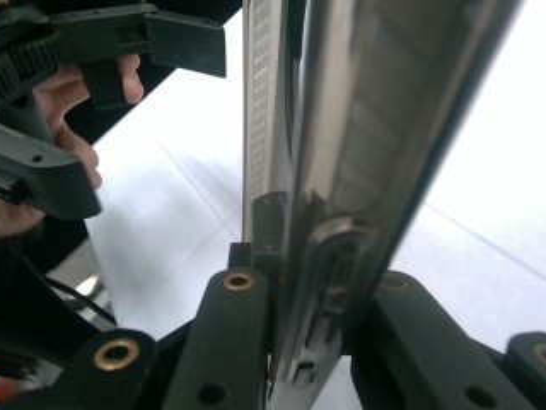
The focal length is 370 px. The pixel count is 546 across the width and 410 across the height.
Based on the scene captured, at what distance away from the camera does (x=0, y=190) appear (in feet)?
0.36

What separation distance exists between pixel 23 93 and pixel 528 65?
0.873ft

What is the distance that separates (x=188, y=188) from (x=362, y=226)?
0.27 m

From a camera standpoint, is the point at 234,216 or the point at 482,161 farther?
the point at 234,216

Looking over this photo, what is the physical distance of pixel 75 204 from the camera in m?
0.12

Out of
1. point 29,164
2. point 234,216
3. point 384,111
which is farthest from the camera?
point 234,216

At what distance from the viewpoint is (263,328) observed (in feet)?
0.20

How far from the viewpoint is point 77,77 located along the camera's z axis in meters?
0.20

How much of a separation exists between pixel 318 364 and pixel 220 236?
7.64 inches

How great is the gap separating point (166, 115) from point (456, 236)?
309mm

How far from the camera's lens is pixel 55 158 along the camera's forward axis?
106 millimetres

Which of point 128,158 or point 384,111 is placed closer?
point 384,111

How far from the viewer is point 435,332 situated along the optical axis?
63mm

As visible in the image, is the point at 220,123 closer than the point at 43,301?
Yes

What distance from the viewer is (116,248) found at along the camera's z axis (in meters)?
0.31

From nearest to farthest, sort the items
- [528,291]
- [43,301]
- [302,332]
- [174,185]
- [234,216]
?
[302,332]
[528,291]
[234,216]
[174,185]
[43,301]

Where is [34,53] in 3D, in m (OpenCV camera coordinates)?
(-0.103, -0.065, 0.155)

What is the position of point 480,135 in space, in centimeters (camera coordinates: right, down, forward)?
(11.5, -3.8, 21.0)

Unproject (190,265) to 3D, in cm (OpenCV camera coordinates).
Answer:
(-5.9, 4.3, 26.3)

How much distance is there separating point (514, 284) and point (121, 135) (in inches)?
15.29

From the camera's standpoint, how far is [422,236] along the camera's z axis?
0.20m

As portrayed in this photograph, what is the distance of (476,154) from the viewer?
205 millimetres

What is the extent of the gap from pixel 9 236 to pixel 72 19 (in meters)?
0.13
